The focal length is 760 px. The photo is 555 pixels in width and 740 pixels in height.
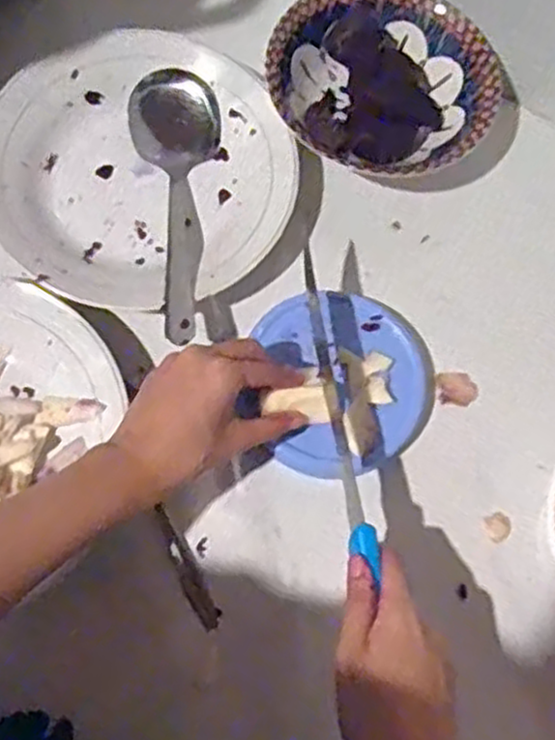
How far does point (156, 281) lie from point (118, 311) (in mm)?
33

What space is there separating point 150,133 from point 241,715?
39.8 cm

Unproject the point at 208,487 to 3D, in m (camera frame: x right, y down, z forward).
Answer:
(-0.046, 0.077, 0.504)

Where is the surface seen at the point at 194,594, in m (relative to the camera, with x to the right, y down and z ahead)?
(-0.053, 0.142, 0.490)

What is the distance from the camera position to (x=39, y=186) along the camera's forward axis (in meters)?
0.54

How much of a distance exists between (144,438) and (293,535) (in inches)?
5.60

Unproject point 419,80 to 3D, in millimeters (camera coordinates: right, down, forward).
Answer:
(110, -226, 594)

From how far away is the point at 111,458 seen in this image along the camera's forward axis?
406 mm

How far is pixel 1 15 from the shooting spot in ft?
1.88

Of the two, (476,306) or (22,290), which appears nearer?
(22,290)

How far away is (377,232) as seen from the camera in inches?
22.74

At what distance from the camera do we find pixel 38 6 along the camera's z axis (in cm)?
60.1

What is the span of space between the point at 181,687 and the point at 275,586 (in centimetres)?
8.3

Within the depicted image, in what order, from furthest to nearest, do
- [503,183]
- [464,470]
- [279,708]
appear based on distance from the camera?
[503,183] > [464,470] > [279,708]

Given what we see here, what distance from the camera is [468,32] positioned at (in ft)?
1.89

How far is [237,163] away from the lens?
0.57 meters

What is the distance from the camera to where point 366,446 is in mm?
505

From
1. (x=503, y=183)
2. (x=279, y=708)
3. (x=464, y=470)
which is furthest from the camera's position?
(x=503, y=183)

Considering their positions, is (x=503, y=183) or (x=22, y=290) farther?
(x=503, y=183)

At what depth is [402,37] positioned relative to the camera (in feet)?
1.95

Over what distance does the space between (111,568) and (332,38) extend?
42.3 cm

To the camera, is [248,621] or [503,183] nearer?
[248,621]

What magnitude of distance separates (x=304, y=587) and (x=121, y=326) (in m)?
0.21
